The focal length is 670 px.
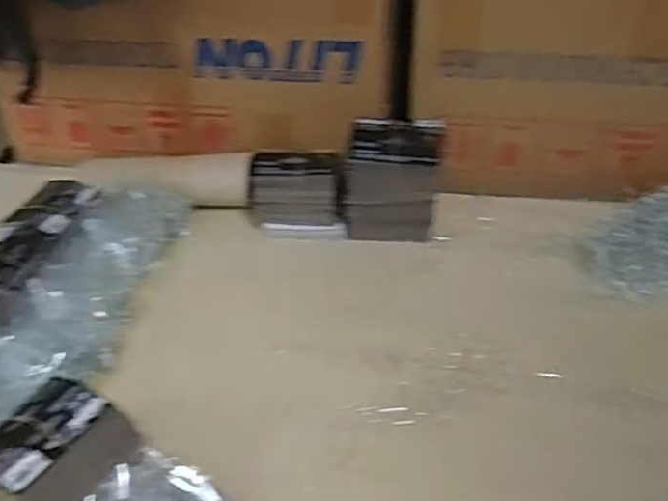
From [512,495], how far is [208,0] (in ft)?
2.086

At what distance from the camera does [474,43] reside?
0.799 metres

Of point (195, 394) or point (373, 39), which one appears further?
point (373, 39)

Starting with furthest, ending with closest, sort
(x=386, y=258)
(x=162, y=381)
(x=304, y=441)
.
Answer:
(x=386, y=258) > (x=162, y=381) > (x=304, y=441)

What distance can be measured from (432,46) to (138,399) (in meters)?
0.520

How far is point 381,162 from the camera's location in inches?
29.53

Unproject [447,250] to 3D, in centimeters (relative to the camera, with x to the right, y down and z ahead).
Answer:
(13.4, 0.1, 81.6)

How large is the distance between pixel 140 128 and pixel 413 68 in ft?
1.291

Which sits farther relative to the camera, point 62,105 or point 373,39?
point 62,105

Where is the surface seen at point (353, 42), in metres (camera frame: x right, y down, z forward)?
(0.022, -0.246, 0.821)

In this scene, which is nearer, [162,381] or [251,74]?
[162,381]

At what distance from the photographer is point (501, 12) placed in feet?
2.521

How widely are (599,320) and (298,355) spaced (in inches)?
12.43

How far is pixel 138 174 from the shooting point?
856 millimetres

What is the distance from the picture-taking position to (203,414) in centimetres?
63.2

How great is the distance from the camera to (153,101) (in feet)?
3.032

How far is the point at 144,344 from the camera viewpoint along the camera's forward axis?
69.3 centimetres

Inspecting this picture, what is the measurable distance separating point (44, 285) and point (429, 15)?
0.518 meters

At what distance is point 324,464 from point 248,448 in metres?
0.074

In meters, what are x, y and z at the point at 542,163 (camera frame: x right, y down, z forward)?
(0.259, -0.107, 0.867)

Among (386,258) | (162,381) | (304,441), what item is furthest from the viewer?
(386,258)

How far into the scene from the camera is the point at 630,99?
80.3 cm

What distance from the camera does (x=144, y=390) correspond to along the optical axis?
645 millimetres
